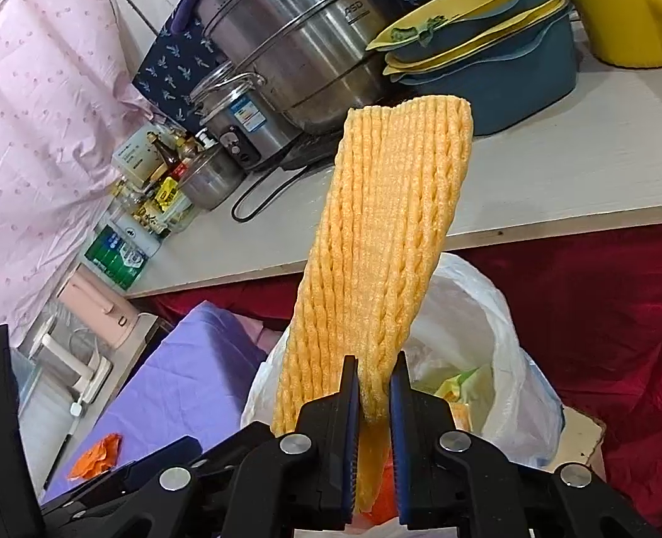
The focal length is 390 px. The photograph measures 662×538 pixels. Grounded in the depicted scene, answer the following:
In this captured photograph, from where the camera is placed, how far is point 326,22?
450mm

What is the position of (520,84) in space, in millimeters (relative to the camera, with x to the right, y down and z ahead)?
(181, -183, 320)

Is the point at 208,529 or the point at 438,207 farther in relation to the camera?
the point at 438,207

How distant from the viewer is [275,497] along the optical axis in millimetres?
61

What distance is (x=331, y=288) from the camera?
124mm

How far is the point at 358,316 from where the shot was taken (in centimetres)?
11.7

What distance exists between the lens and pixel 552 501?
5.7 centimetres

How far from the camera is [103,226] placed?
1177mm

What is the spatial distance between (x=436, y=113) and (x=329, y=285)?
0.229 feet

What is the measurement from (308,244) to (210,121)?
0.527 m

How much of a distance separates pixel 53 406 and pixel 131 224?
1.956 ft

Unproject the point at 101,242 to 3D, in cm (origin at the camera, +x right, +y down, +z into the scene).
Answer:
(-70.7, -8.2, 105.1)

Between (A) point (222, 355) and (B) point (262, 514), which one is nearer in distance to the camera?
(B) point (262, 514)

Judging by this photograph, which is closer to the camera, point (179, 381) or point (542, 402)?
point (542, 402)

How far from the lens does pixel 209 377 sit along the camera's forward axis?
0.488 meters

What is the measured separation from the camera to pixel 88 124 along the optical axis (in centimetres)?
109.9

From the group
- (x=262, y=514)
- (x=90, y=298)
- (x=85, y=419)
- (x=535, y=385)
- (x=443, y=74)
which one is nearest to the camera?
(x=262, y=514)

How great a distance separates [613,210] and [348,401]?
235 mm

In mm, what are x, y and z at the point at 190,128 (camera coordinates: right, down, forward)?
(-530, -515, 1320)

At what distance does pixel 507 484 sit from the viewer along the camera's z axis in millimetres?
58

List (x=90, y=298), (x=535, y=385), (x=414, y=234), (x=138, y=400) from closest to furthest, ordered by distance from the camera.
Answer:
(x=414, y=234) < (x=535, y=385) < (x=138, y=400) < (x=90, y=298)

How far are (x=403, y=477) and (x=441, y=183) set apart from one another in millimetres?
82

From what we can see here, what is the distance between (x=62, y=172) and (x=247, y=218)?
863mm
